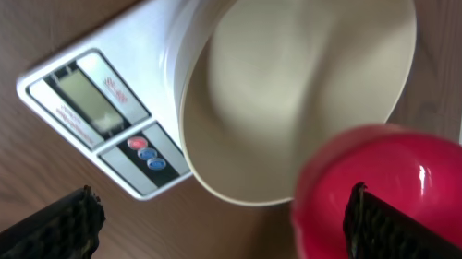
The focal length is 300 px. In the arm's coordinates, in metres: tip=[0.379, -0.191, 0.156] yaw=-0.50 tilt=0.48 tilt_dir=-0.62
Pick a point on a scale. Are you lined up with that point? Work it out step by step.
Scale: pixel (103, 91)
Spot straight below the gripper: (129, 60)
Gap right in the picture: about -0.020 m
Gap up in the picture: about -0.021 m
Picture right, in the arm's axes = (cos(yaw), sin(yaw)) = (cos(-0.50), sin(-0.50)) = (0.878, -0.479)
Picture up, in the arm's axes = (-sin(yaw), cos(yaw)) = (0.479, 0.878)
Move = gap right * picture right + gap up * picture up = -0.020 * (0.878, -0.479) + (-0.021) * (0.479, 0.878) = (-0.028, -0.009) m
New position = tip + move = (0.379, -0.191) + (-0.028, -0.009) = (0.351, -0.200) m
Distance to move = sqrt((-0.028)^2 + (-0.009)^2) = 0.029 m
Lined up (within 0.02 m)? 0.029 >= 0.02, so no
